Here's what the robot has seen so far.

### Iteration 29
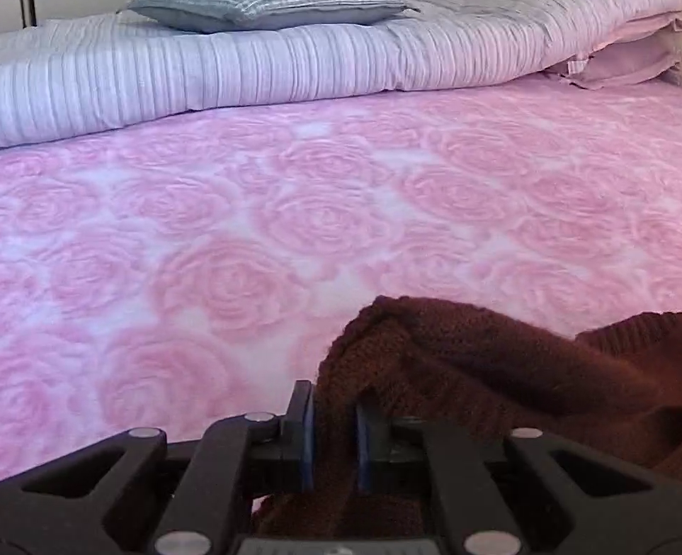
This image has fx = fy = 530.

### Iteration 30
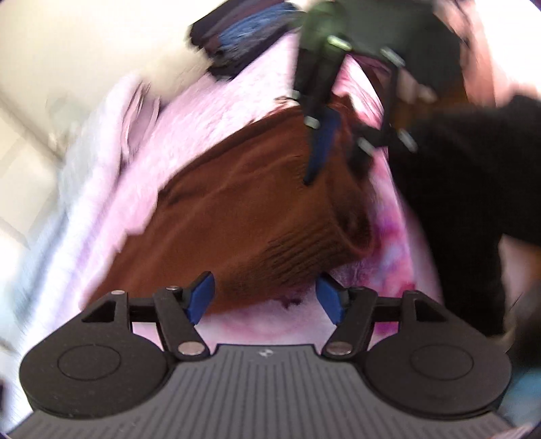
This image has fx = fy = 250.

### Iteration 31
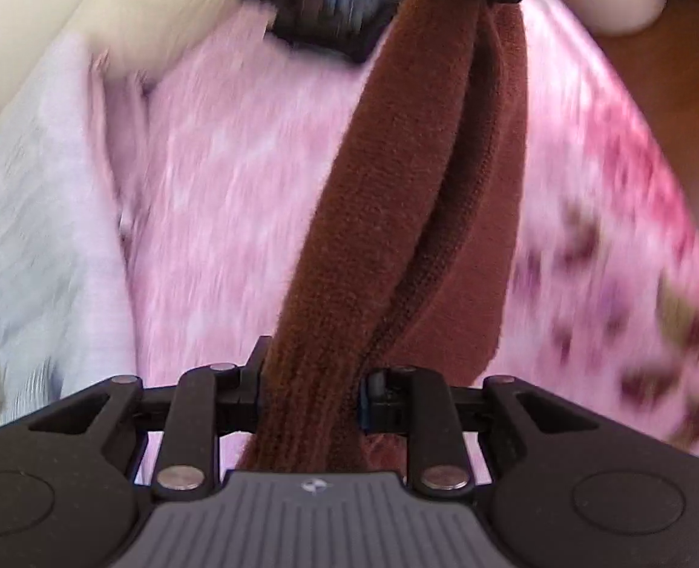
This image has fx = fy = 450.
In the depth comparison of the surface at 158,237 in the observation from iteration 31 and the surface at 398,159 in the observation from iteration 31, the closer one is the surface at 398,159 in the observation from iteration 31.
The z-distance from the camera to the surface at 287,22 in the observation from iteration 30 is 62.2 cm.
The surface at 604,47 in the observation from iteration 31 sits 40.9 cm from the camera.
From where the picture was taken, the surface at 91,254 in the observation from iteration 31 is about 69.8 cm away.
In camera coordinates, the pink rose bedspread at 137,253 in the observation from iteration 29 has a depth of 41.4 cm.
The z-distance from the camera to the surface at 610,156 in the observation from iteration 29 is 64.1 cm.
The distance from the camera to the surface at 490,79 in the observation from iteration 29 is 81.7 cm.
